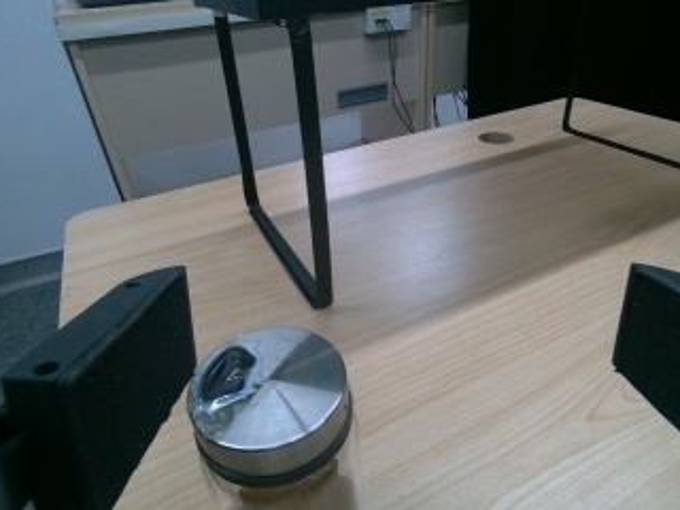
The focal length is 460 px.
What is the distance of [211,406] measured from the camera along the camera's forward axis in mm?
197

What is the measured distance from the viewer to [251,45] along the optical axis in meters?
1.618

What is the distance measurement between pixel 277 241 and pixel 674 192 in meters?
0.521

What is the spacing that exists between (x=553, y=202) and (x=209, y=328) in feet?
1.487

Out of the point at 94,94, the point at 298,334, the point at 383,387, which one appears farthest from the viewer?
the point at 94,94

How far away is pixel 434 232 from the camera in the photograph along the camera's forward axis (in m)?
0.561

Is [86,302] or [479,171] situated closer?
[86,302]

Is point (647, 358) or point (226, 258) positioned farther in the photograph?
point (226, 258)

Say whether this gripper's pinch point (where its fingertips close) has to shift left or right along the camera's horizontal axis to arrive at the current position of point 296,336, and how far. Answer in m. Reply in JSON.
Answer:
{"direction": "left", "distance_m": 0.034}

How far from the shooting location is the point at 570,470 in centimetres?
29.0

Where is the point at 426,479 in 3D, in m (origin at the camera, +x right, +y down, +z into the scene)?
(0.056, 0.145, 0.296)

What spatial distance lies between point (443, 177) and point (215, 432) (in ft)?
1.905

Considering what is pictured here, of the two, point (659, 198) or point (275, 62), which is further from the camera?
point (275, 62)

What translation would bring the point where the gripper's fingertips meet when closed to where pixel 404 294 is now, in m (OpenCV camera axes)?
(0.052, 0.032, 0.350)

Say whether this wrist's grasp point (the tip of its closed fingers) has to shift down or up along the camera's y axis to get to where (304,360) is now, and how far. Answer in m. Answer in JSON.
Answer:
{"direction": "down", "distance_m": 0.041}

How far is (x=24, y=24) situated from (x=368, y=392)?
158.6cm

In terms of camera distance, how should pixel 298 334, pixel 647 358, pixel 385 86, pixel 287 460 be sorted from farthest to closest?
pixel 385 86 → pixel 298 334 → pixel 287 460 → pixel 647 358

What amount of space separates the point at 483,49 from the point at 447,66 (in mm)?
271

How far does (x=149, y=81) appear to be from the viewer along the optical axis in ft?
5.057

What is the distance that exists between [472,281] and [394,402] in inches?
6.91

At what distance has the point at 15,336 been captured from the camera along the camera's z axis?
56.31 inches

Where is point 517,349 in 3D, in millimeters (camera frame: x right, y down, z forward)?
(150, 80, 385)

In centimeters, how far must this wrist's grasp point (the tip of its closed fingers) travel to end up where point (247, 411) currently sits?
11.1

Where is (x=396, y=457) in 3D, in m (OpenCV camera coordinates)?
(0.038, 0.138, 0.311)

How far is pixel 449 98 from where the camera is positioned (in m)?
2.135

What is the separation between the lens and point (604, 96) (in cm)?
137.8

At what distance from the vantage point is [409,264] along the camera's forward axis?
0.506m
